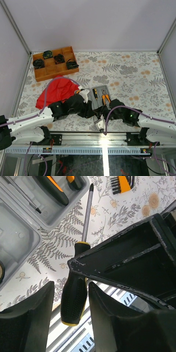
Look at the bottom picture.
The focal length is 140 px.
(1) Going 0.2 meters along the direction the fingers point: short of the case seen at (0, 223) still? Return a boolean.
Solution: false
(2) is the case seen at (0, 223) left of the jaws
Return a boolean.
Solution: true
